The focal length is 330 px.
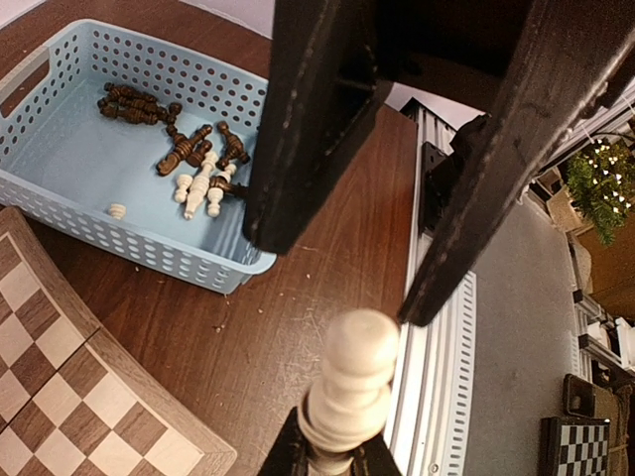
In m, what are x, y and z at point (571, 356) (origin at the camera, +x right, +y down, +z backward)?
(0.491, 0.219, -0.525)

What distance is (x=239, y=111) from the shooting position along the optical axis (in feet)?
1.13

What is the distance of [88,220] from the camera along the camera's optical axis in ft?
0.65

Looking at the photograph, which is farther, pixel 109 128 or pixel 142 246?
pixel 109 128

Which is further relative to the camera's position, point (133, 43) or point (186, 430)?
point (133, 43)

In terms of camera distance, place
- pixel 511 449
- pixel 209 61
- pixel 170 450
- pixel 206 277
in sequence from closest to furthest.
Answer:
pixel 170 450 < pixel 206 277 < pixel 209 61 < pixel 511 449

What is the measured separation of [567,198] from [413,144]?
48.1 centimetres

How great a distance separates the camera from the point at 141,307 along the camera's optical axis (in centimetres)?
25.0

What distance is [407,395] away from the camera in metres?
0.33

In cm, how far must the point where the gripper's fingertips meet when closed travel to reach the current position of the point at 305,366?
21.3

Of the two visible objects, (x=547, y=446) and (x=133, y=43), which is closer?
(x=133, y=43)

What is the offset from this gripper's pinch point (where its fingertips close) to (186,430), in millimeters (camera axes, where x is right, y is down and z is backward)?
(-105, 82, -113)

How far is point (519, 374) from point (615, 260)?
2.43 m

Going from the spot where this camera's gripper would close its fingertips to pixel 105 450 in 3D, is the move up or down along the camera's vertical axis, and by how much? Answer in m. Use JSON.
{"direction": "down", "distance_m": 0.090}

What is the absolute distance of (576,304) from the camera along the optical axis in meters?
0.62

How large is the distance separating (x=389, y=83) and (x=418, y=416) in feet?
1.10

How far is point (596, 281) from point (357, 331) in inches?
115.64

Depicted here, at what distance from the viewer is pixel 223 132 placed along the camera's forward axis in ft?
1.15

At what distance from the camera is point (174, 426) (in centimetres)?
20.3

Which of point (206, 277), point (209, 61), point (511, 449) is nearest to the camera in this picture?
point (206, 277)

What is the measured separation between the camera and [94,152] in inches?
10.93

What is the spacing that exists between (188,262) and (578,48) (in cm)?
24.5

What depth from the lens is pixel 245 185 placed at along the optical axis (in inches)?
13.63

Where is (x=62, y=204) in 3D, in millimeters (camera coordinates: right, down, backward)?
(-179, -29, -176)

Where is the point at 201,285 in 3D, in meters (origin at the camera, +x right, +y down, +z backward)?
(-0.108, 0.032, -0.274)

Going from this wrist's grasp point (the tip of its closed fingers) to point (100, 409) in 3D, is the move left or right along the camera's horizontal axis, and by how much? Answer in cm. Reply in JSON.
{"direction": "left", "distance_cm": 16.2}

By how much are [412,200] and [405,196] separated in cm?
1.3
